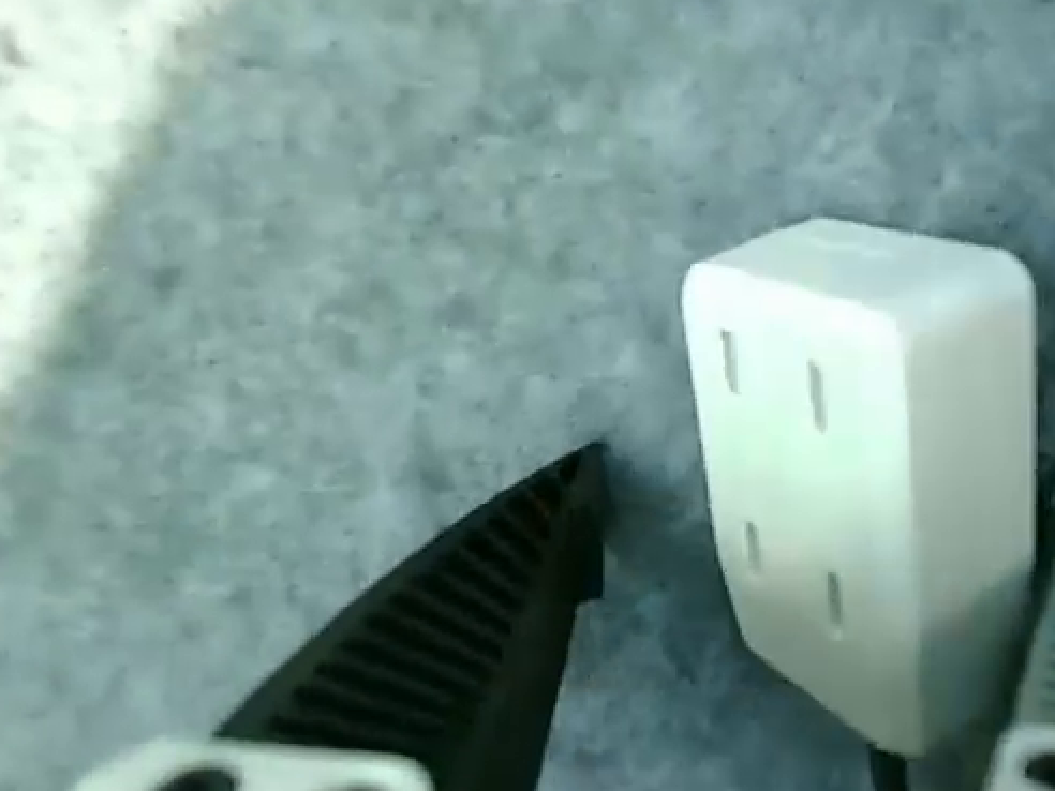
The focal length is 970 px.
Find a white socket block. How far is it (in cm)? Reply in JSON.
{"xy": [863, 359], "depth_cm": 8.1}
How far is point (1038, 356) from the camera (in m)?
0.105
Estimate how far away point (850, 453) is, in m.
0.086
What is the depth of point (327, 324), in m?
0.109
